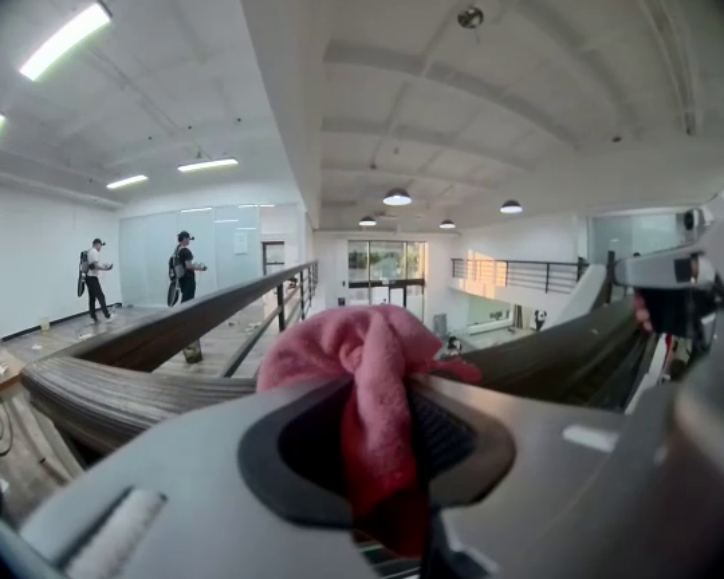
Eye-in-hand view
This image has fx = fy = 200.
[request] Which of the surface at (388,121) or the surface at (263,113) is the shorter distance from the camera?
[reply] the surface at (263,113)
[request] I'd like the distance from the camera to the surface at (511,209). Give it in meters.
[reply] around 3.8 meters
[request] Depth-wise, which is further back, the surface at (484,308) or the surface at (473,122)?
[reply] the surface at (484,308)
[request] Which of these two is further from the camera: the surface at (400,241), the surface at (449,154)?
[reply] the surface at (400,241)
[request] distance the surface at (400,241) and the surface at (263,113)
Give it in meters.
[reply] around 6.6 meters
